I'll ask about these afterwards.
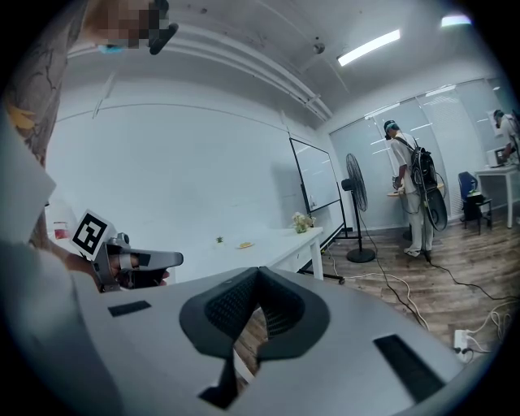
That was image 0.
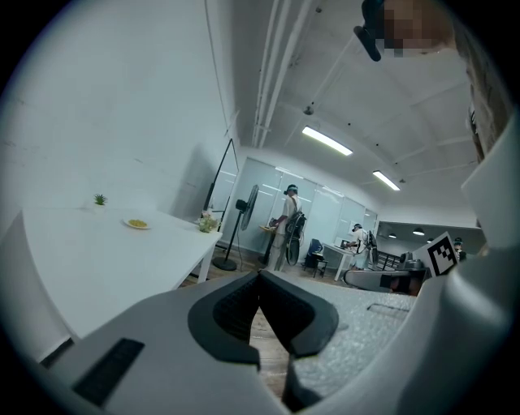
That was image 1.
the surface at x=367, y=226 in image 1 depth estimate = 391 cm
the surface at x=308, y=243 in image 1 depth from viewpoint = 358 cm
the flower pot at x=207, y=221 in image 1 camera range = 80 cm
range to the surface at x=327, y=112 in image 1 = 245 cm
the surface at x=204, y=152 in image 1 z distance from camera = 144 cm
